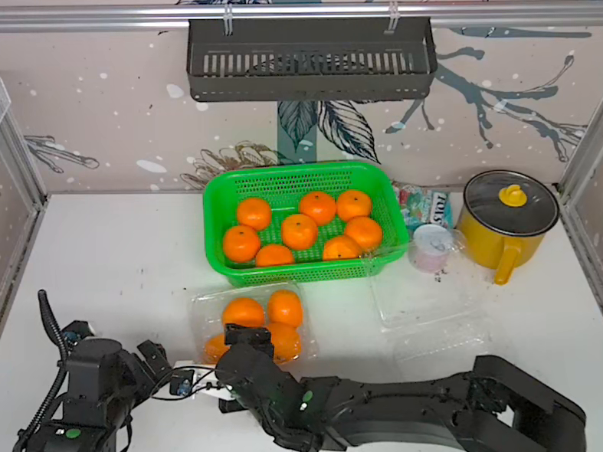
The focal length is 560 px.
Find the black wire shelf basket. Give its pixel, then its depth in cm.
(235, 60), 107.8 cm
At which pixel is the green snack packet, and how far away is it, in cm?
(424, 204), 116.0 cm
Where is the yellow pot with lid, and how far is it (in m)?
(506, 214), 1.024 m
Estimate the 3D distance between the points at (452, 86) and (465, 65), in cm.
5.2
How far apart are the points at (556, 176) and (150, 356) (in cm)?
97.0
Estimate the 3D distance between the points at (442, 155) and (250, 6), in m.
0.524
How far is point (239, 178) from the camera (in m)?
1.139
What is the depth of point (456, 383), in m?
0.536
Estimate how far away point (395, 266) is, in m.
1.075
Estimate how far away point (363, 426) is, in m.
0.593
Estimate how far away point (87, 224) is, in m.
1.219
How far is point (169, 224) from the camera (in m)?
1.219
